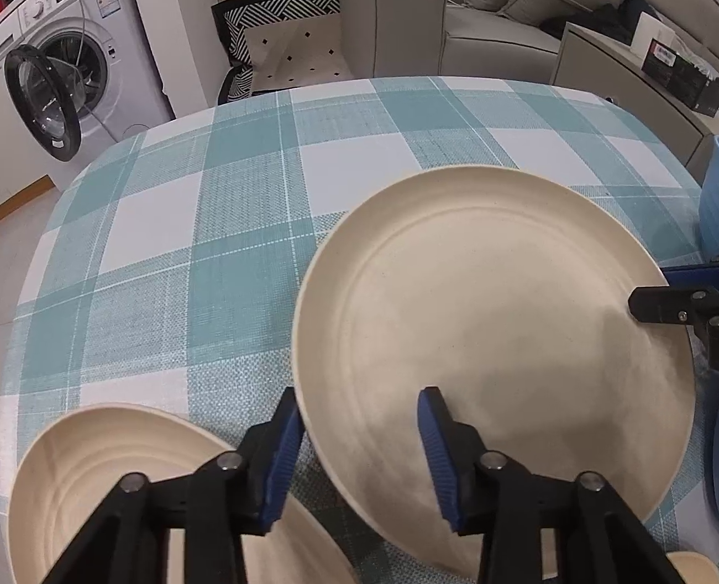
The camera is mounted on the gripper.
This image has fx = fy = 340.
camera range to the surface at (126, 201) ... 0.215 metres
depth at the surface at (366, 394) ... 0.137 metres
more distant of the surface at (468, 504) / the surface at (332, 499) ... The surface at (332, 499)
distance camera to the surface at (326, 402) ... 0.127 metres
